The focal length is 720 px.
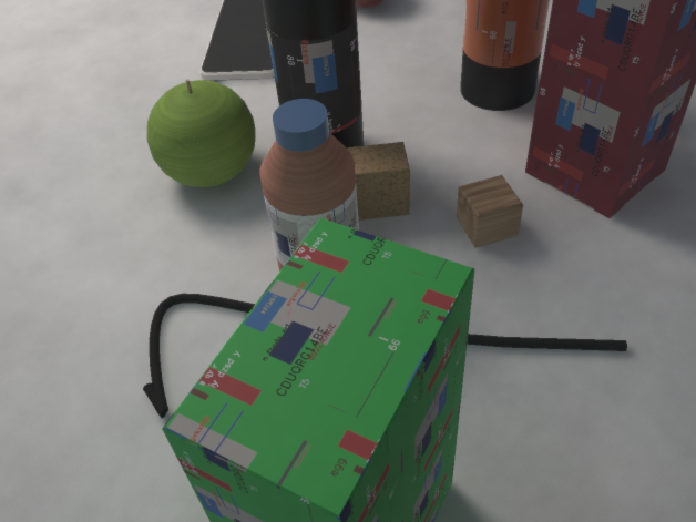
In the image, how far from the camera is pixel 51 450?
1.302ft

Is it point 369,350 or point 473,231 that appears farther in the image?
point 473,231

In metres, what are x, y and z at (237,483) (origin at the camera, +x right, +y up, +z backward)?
(-0.033, -0.067, -0.214)

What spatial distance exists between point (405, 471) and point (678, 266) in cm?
28.9

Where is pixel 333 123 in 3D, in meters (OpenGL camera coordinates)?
(-0.011, 0.096, -0.501)

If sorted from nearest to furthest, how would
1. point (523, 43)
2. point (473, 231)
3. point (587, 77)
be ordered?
point (587, 77) → point (473, 231) → point (523, 43)

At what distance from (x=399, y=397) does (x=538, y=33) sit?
40.0cm

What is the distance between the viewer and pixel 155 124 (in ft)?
1.62

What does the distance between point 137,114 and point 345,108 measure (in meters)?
0.21

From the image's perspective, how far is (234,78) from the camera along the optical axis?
627 mm

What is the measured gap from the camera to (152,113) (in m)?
0.50

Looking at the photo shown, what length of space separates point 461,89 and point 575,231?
17.1 centimetres

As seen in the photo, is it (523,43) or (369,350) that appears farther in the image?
(523,43)

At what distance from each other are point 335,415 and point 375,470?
19mm

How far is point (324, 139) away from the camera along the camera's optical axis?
389 millimetres

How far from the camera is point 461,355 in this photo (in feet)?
0.91

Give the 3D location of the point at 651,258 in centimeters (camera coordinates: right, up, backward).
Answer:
(19.2, 0.1, -46.4)

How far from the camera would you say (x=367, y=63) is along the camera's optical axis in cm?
63.2

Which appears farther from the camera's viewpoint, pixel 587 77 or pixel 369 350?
pixel 587 77

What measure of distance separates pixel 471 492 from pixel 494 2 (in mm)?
334

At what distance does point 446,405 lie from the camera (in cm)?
28.1

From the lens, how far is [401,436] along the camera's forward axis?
0.742ft

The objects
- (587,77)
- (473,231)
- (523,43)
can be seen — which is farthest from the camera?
(523,43)
